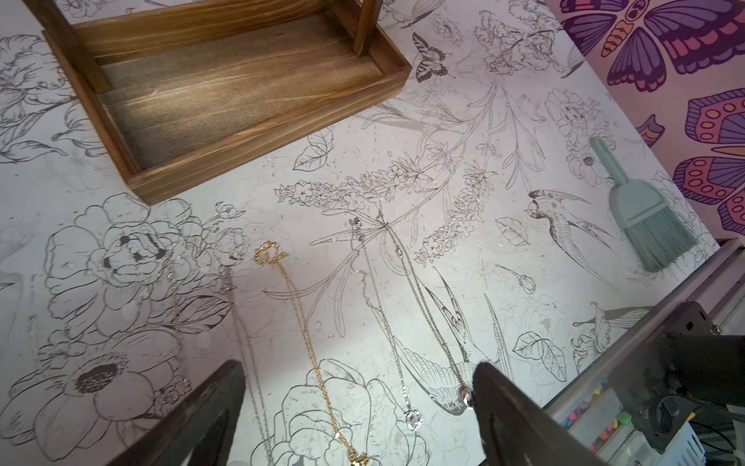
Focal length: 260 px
### how far left or right do the fingers have to go to be in line with the jewelry display stand at <203, 83>
Use a full sentence.
The off-center distance of the jewelry display stand at <203, 83> from the gripper centerline is 6.4 inches to the left.

### In the direction the gripper is pointing, how far off is the jewelry display stand at <203, 83>? Use a full sentence.
The approach-axis offset between the TCP and the jewelry display stand at <203, 83> is 9.5 inches.

### Must the end effector translate rightward to align with the pendant at <412, 416>? Yes or no?
yes

### Compute the depth of the pendant at <412, 416> in camera coordinates. Use a full sentence.
The pendant at <412, 416> sits 8.8 inches from the camera.

